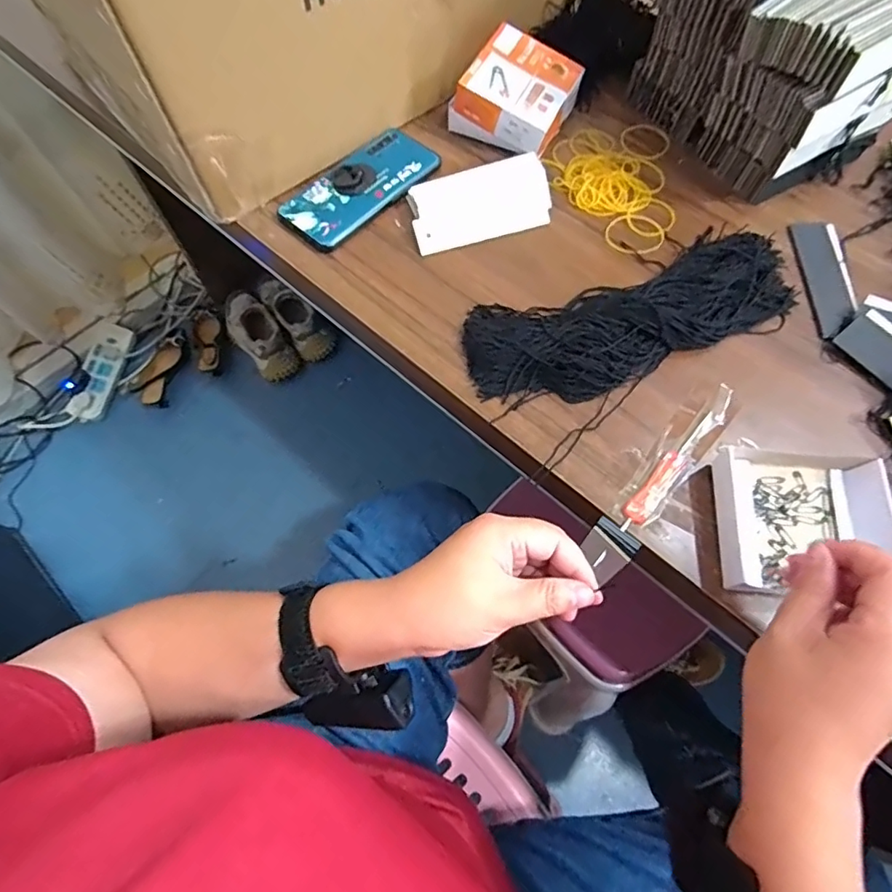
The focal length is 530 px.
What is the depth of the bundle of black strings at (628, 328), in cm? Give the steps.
Edge pixels: (467, 374), (782, 272)
Actual size across the view ≈ 27.3 cm
Size in pixels = sqrt((782 - 467)^2 + (374 - 272)^2) = 331 px
Distance from the camera = focal length * actual size / size in pixels = 530 * 27.3 / 331 = 43.7 cm
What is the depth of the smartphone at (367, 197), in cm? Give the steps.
Edge pixels: (299, 235), (419, 142)
Actual size across the view ≈ 14.7 cm
Size in pixels = sqrt((419 - 299)^2 + (235 - 142)^2) = 152 px
Distance from the camera = focal length * actual size / size in pixels = 530 * 14.7 / 152 = 51.3 cm
